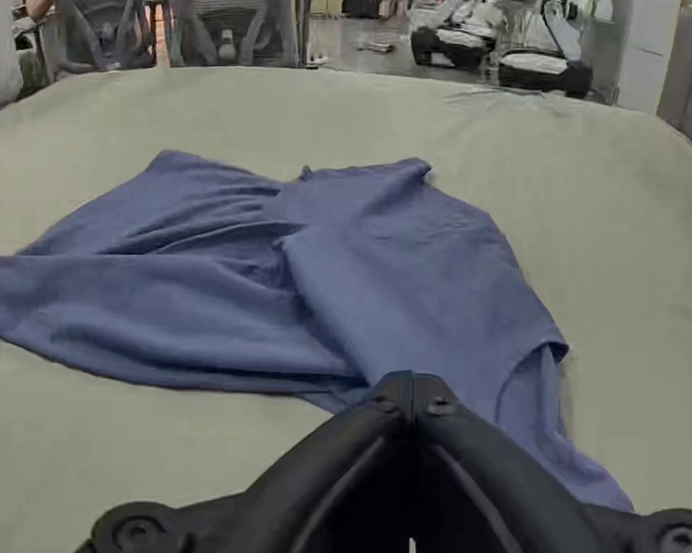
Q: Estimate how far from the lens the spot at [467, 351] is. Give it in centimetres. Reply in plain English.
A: Measured from the camera, the spot at [467, 351] is 26.2 cm away.
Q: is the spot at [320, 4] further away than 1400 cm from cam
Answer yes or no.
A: No
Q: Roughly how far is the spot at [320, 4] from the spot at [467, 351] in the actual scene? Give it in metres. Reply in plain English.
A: The distance of the spot at [320, 4] from the spot at [467, 351] is about 7.331 m.
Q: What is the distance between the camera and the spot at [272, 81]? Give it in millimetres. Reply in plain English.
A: The spot at [272, 81] appears at a camera distance of 862 mm.
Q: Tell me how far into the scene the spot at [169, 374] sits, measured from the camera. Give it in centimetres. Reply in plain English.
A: Looking through the camera, the spot at [169, 374] is about 25.7 cm away.
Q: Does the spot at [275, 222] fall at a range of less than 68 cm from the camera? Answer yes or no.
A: Yes
